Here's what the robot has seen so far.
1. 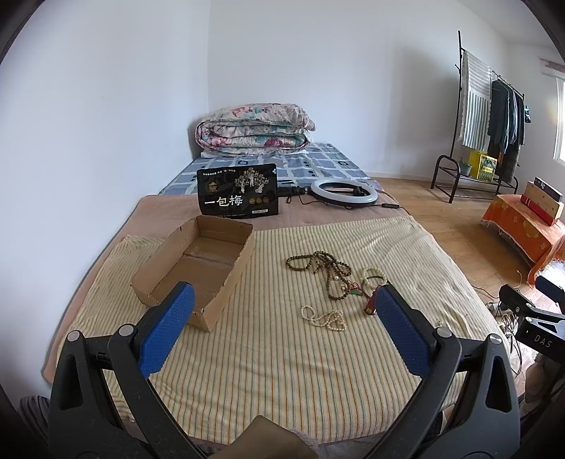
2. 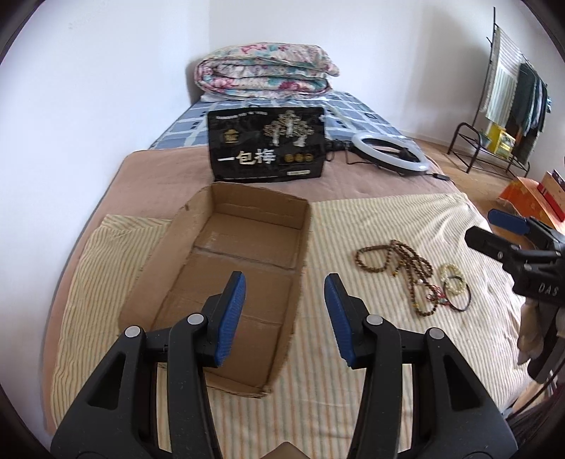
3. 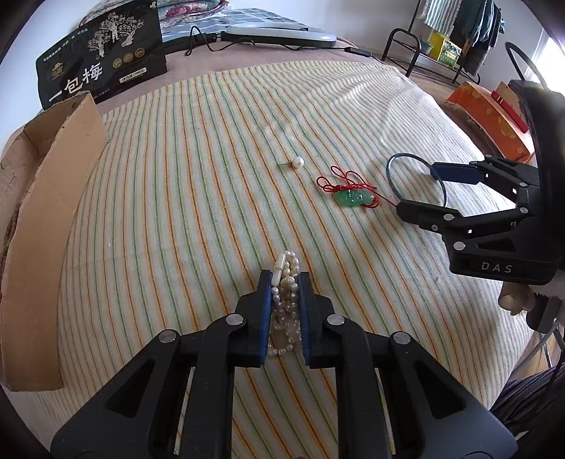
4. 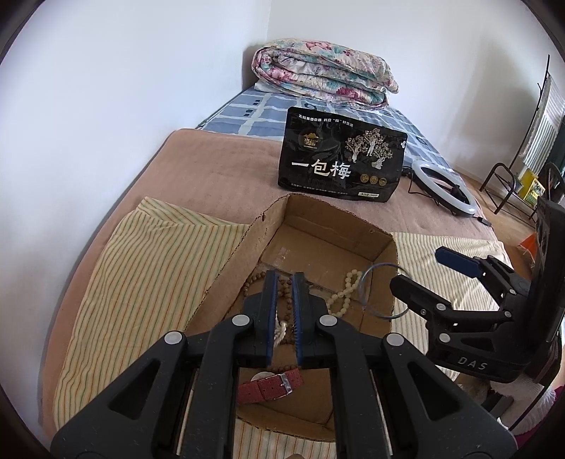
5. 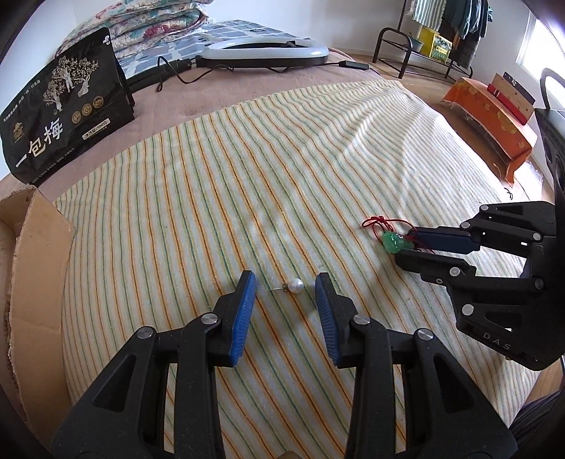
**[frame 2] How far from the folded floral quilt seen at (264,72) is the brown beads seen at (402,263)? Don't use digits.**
one hundred six centimetres

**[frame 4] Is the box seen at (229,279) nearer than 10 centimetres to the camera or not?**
no

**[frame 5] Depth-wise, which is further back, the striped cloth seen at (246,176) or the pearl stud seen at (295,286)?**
the striped cloth

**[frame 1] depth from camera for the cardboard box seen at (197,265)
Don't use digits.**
forty-five centimetres

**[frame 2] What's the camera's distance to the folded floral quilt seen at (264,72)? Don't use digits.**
ninety-one centimetres

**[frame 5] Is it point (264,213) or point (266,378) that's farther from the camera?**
point (264,213)

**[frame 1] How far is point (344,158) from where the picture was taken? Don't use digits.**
one hundred thirty-four centimetres

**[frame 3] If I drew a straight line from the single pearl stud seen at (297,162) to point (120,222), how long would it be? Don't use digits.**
fourteen centimetres

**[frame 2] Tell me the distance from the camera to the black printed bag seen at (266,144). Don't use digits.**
forty-one centimetres

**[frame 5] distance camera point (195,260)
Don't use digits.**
thirteen centimetres

